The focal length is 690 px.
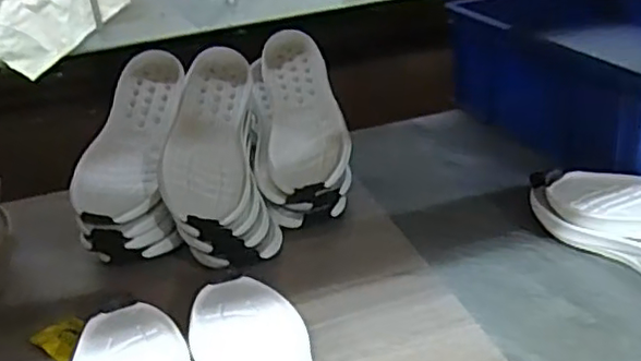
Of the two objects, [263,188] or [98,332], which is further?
[263,188]

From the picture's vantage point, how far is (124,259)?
795mm

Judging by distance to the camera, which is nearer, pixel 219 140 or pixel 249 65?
pixel 219 140

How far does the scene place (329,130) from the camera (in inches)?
35.13

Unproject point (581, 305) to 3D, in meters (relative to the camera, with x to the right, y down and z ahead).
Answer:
(0.259, 0.124, 0.678)

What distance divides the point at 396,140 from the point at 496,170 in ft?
0.619

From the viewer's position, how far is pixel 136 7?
0.345 metres

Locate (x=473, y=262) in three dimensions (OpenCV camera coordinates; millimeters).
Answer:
(173, 92, 773)

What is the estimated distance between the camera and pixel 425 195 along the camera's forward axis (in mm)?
922

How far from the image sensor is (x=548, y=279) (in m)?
0.721

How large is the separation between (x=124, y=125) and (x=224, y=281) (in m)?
0.278

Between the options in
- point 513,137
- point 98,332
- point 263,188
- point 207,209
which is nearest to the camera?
point 98,332

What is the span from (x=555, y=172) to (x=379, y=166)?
0.878 ft

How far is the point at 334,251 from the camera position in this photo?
2.663 feet

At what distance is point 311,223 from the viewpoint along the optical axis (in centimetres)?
84.3

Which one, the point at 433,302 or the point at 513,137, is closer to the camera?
the point at 433,302

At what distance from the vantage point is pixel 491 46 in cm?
104.5

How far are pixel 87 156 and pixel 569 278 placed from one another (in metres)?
0.574

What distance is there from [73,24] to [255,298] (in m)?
0.424

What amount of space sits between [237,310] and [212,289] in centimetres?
3.9

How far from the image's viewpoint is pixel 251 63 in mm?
960

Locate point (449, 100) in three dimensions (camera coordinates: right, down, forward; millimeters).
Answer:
(219, -135, 1165)

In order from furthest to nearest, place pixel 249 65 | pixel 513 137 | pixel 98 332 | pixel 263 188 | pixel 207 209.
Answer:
pixel 513 137 → pixel 249 65 → pixel 263 188 → pixel 207 209 → pixel 98 332
